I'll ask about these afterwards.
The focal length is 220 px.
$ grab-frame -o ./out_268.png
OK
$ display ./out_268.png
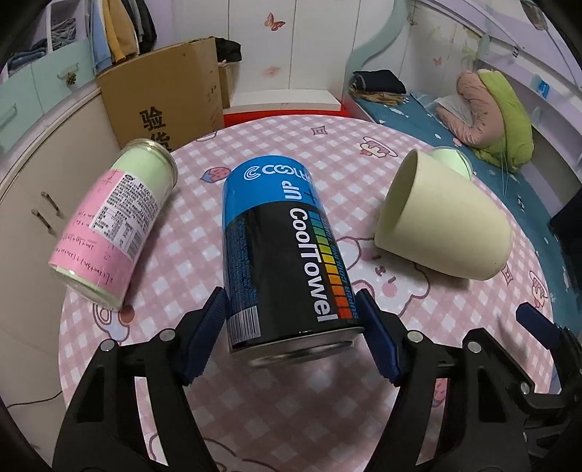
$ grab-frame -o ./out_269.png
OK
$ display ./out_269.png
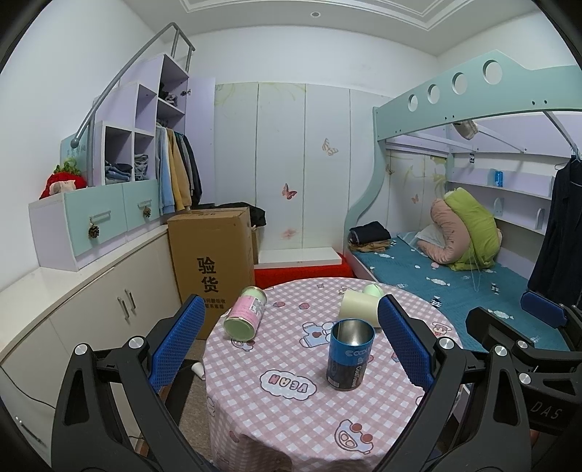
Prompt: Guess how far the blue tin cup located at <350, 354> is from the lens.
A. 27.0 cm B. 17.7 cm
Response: A

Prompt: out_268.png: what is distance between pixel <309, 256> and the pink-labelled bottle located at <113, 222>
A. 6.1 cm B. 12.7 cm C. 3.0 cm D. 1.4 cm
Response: B

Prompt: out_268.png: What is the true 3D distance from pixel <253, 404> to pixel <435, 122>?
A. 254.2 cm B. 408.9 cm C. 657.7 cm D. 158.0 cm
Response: D

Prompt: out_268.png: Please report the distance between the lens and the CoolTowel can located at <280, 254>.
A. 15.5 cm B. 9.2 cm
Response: B

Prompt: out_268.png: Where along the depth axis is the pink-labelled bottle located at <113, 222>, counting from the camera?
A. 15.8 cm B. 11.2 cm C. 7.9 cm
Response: B

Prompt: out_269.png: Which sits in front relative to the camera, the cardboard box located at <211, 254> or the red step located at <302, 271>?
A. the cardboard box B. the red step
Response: A

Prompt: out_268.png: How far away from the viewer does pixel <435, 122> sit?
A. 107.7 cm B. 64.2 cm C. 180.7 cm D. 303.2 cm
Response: A

